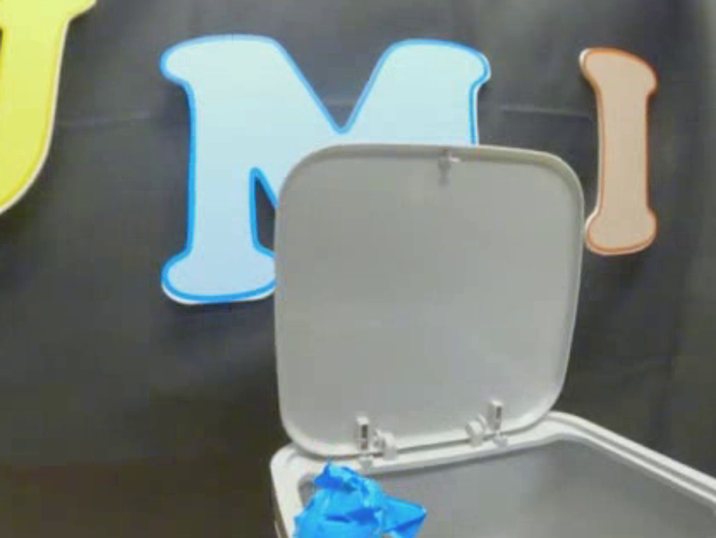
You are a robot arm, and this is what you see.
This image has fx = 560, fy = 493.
sensor-to-spot at (54, 284) distance:
52.7 cm
depth at the spot at (627, 155):
65.7 cm
3D dist the spot at (54, 284) to the spot at (18, 260):
5.3 cm
estimated depth of the spot at (667, 208):
68.1 cm
the spot at (6, 38) observed depth:
49.8 cm
Euclidean distance the spot at (7, 119) to the spot at (667, 208):
84.7 cm
the spot at (7, 119) distance to camera:
50.5 cm
